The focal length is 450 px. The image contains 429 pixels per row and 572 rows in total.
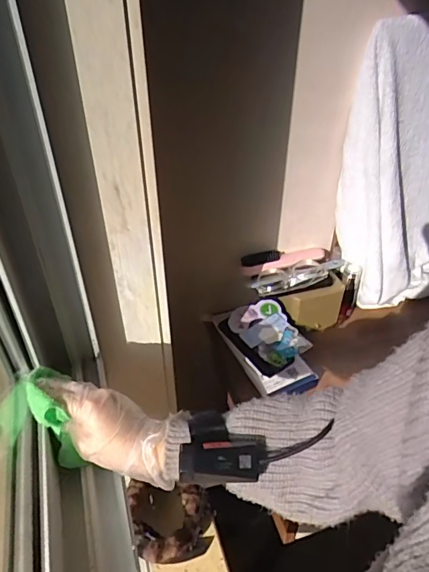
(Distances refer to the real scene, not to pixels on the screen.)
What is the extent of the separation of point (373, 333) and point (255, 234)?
13.31 inches

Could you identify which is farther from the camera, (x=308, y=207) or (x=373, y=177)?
(x=308, y=207)

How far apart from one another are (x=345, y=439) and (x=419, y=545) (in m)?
0.121

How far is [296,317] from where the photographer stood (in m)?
0.938

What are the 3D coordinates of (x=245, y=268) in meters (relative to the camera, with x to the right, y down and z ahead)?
(0.065, -0.036, 0.937)

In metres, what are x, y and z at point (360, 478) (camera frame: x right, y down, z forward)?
(0.118, 0.155, 0.361)

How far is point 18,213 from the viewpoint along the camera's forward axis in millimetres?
453

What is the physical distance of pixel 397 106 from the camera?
31.24 inches

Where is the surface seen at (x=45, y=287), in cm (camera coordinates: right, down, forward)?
(-19.5, 0.2, 52.0)

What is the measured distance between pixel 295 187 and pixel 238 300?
28.5 centimetres

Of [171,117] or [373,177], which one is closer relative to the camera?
[171,117]

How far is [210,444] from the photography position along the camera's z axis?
396 millimetres

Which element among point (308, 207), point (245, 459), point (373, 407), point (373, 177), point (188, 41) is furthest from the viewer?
point (308, 207)

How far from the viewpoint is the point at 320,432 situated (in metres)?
0.400

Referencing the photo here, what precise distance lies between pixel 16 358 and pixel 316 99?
66.9 centimetres

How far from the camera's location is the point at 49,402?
0.431 meters

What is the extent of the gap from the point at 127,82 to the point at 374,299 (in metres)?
0.722

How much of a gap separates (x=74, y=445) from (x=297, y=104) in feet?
2.181

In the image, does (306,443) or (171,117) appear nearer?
(306,443)

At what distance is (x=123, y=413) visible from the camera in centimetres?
44.2

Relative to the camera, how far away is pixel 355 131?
835 mm

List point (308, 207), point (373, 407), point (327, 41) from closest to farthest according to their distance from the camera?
point (373, 407) → point (327, 41) → point (308, 207)

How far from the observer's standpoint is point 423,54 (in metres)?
0.787
